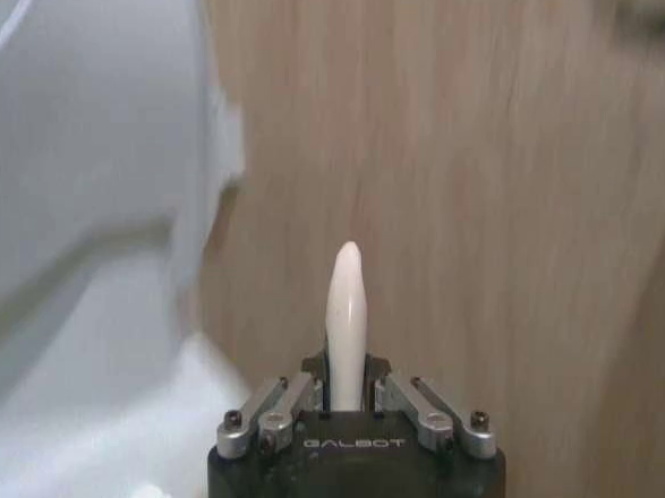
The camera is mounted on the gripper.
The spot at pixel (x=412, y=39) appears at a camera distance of 17.7 in.
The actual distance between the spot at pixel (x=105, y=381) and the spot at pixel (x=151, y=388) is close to 1.1 in.
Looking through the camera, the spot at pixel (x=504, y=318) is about 16.6 in away.
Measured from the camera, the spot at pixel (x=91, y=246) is 8.1 in away.
